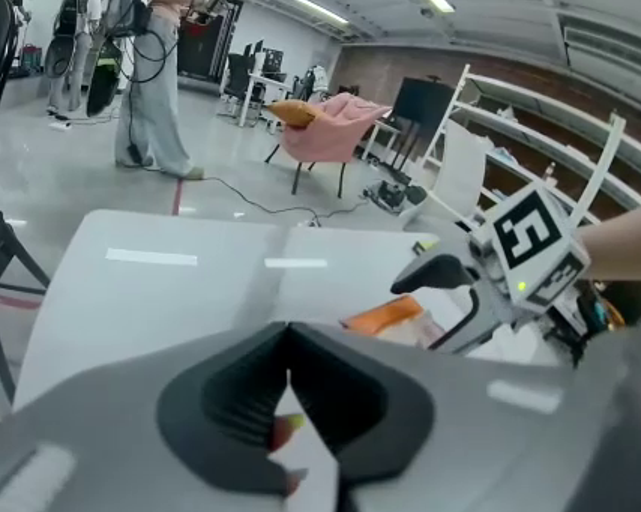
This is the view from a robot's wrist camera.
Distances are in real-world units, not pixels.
The point at [216, 113] and the point at [425, 131] are 3.4 meters apart.
The z-distance from the camera to the point at [425, 131] is 3.2 meters.
Along the optical axis, the point at [254, 152] is offset behind the point at [281, 272] by 1.7 meters.
